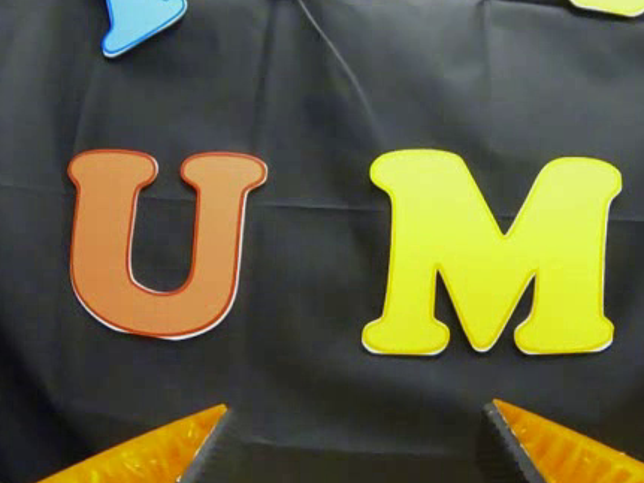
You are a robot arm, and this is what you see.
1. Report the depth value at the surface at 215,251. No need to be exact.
about 61 cm
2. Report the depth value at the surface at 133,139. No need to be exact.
about 63 cm
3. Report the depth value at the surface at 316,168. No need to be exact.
about 60 cm
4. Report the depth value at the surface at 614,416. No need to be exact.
about 52 cm
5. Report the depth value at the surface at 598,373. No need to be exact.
about 53 cm
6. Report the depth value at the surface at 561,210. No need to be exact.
about 54 cm
